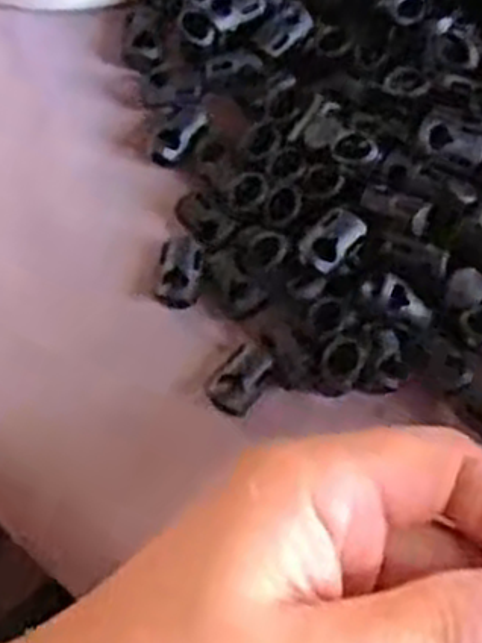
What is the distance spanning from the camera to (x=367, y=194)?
31.9cm

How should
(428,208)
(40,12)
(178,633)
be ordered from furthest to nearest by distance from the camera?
(40,12), (428,208), (178,633)

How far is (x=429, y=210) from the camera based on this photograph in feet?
1.035

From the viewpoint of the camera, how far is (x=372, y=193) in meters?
0.319

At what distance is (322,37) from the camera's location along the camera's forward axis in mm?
339

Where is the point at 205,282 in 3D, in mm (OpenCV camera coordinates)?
(-11, -12, 327)

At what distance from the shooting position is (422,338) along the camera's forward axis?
31.9 centimetres

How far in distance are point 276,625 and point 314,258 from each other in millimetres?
118

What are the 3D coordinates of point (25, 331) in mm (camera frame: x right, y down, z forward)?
(-64, 3, 323)

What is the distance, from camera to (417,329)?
31.9 cm

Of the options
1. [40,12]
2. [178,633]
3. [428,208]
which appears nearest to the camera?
[178,633]

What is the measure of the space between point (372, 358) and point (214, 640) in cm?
11.3

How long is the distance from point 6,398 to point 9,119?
0.090m

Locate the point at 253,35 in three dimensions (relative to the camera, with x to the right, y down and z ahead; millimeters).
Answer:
(4, -91, 340)

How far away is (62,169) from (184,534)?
0.139 metres

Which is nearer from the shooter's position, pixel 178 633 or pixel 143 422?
pixel 178 633

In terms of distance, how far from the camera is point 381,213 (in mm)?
316

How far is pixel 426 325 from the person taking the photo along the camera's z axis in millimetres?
319

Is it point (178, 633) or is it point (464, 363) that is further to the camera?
point (464, 363)

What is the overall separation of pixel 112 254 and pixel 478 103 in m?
0.117

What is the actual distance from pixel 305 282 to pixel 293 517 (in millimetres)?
97

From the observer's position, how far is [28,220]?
1.089 feet
